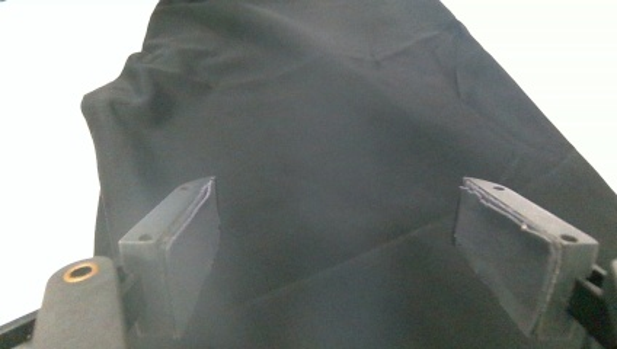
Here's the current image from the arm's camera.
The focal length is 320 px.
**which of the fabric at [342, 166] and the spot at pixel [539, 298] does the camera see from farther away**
the fabric at [342, 166]

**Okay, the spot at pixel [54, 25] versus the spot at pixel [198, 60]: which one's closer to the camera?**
The spot at pixel [198, 60], I think.

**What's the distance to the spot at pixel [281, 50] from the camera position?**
Estimated at 203 millimetres.

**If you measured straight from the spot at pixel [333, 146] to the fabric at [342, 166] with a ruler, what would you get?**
That's roughly 13 millimetres.

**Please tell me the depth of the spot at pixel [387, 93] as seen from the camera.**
It's about 182 millimetres away.

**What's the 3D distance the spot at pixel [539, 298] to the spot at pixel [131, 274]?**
Roughly 86 millimetres in a straight line.

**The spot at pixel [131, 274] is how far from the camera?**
Roughly 64 millimetres.

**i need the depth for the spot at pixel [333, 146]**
It's about 173 millimetres away.

